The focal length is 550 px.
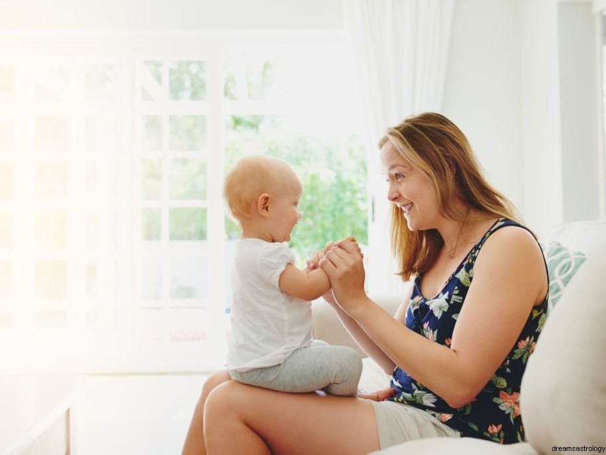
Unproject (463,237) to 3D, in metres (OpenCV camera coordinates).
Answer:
(0.41, 0.03, 1.38)

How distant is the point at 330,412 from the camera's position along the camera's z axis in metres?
1.16

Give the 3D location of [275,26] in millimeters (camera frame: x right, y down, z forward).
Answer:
(-190, -1364, 3752)

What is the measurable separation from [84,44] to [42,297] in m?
1.82

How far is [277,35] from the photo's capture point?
3.82 m

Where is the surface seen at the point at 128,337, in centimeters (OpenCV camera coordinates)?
(-123, 77, 389)

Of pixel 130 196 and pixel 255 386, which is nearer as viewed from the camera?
pixel 255 386

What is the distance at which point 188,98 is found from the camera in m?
3.96

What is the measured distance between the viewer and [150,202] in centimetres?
397

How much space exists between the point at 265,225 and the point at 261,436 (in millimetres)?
500

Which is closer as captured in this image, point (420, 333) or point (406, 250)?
point (420, 333)

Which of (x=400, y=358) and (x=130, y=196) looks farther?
(x=130, y=196)

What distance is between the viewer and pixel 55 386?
2007mm

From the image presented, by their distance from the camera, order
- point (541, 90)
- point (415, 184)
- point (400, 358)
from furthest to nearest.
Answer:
point (541, 90) → point (415, 184) → point (400, 358)

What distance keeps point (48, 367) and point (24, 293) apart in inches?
21.6

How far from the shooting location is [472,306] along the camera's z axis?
1.11 meters

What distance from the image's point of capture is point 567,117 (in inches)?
127

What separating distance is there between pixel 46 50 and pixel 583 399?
165 inches

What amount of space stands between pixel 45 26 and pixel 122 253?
1617 mm

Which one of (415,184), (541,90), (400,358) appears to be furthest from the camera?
(541,90)

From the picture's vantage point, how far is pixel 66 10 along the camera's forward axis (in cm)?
373

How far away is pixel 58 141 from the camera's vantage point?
3.99m

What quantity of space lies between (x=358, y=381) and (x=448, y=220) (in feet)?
1.53
